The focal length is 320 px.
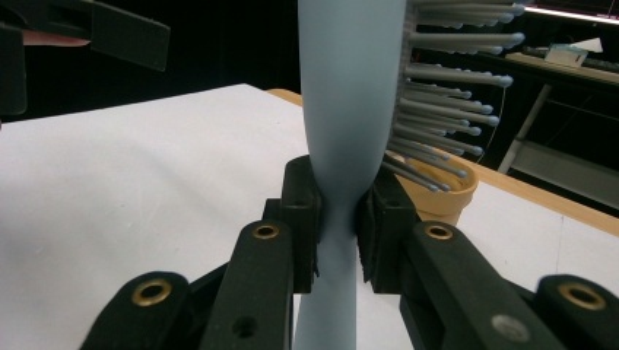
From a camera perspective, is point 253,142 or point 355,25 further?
point 253,142

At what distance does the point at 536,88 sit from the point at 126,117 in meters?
1.534

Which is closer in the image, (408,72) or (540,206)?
(408,72)

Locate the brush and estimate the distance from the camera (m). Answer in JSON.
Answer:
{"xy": [351, 88], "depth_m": 0.068}

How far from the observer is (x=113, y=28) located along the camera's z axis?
165 millimetres

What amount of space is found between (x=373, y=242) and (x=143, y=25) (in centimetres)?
16.7

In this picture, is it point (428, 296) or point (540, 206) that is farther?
point (540, 206)

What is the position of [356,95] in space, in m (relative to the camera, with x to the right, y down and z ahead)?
(0.010, -0.017, 0.069)

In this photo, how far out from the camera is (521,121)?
4.563ft

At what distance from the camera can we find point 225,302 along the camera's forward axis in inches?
2.01

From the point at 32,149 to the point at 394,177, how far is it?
0.376 m

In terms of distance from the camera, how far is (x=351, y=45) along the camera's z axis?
6.4 centimetres

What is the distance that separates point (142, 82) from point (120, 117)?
825mm

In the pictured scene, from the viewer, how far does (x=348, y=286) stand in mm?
96

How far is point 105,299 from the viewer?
189 millimetres

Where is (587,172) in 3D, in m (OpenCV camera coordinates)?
(1.170, -0.008, 1.321)

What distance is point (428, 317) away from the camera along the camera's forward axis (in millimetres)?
65

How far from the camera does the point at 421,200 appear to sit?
0.208 metres
